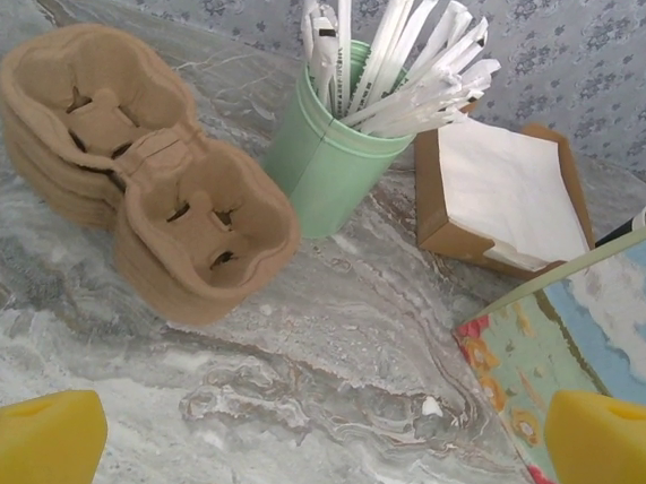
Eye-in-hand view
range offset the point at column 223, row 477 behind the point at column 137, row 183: 4.9 cm.
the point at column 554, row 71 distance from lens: 60.9 cm.
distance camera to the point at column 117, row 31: 31.2 cm.
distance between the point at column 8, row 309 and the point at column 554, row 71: 68.3 cm.
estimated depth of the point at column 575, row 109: 66.5 cm.
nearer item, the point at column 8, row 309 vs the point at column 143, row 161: The point at column 143, row 161.
